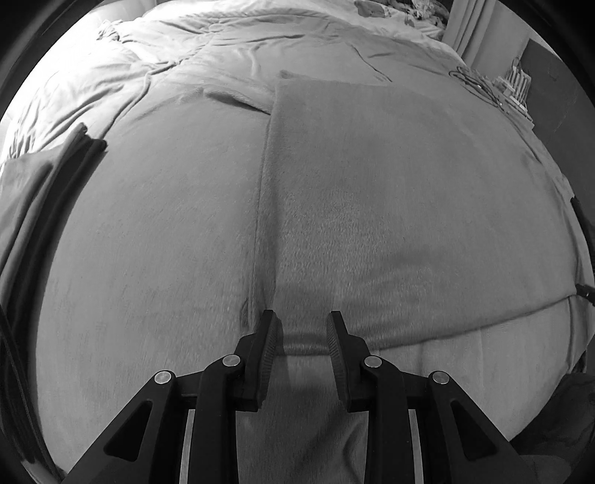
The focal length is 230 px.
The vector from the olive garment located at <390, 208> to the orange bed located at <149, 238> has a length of 0.161 m.
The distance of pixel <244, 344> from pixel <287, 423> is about 0.048 m.
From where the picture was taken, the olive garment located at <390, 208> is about 0.140 m away.
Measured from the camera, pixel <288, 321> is 0.110 m away.
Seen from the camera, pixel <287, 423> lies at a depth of 0.090 m.
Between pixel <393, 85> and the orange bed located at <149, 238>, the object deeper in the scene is pixel <393, 85>.
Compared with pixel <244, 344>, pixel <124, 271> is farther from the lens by 0.030 m.
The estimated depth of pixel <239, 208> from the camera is 0.141 m.
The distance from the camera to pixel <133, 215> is 0.133 m.
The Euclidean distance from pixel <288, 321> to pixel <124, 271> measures 0.110 m.
